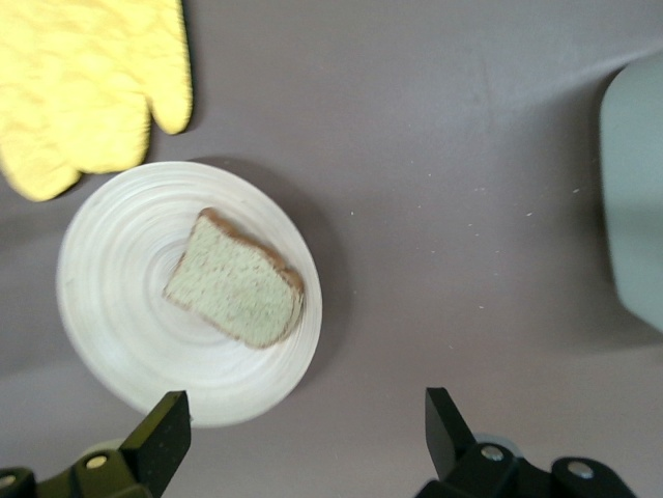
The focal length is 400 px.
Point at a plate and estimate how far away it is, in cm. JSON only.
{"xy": [141, 344], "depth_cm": 47.0}
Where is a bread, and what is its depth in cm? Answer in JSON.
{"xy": [229, 279], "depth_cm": 42.0}
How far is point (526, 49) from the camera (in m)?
0.371
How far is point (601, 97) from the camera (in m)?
0.372
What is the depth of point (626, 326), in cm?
41.7
